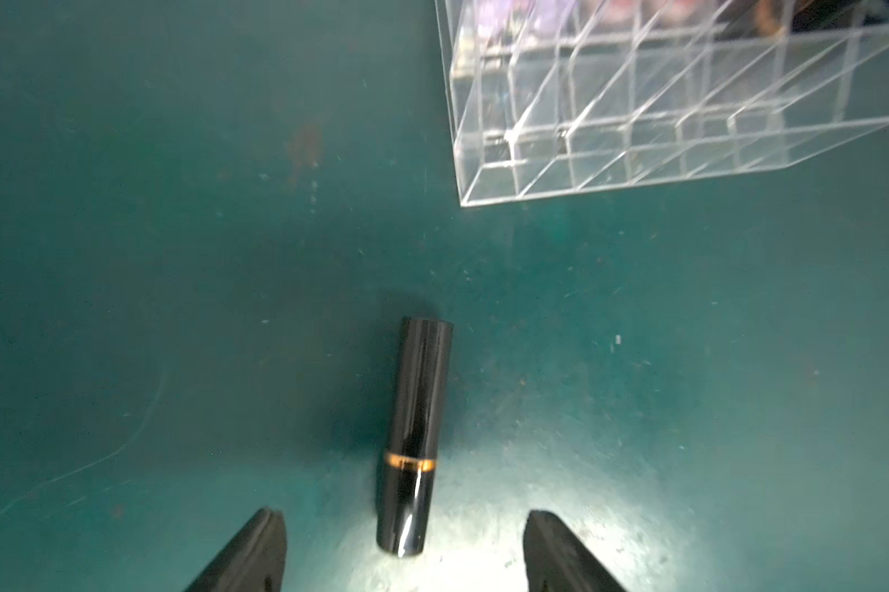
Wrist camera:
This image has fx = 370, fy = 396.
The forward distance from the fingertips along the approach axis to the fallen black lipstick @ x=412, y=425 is 4 centimeters.
